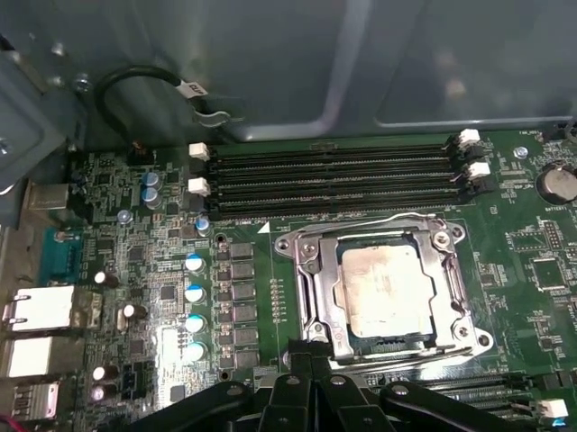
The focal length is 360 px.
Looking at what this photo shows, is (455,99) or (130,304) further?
(455,99)

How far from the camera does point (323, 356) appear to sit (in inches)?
5.82

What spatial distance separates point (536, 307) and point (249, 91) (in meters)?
0.185

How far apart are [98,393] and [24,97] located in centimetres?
12.1

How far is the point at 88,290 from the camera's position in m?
0.176

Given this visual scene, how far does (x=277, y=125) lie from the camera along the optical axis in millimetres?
204

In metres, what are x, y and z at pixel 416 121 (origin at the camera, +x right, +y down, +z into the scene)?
(0.076, -0.058, 0.208)

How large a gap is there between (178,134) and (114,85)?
0.046 m

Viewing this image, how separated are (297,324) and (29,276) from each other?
0.412 feet

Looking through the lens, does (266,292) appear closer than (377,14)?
No

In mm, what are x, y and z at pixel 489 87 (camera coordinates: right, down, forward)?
(106, -70, 184)

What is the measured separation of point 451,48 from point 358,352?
145 mm

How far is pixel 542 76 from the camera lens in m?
0.180

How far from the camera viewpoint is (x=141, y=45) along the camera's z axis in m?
0.144

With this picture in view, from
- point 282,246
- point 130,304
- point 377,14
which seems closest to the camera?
point 377,14

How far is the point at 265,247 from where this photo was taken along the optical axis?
0.189 m

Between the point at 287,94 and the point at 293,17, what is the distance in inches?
1.77

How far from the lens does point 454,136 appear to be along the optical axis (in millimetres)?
201

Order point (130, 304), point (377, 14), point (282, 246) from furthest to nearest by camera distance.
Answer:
point (282, 246), point (130, 304), point (377, 14)

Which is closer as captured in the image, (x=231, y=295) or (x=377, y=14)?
(x=377, y=14)

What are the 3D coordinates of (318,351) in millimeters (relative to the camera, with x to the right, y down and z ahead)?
(14, 59, 161)

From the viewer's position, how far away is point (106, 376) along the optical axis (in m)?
0.154

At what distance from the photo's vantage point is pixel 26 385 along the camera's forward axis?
0.147 metres
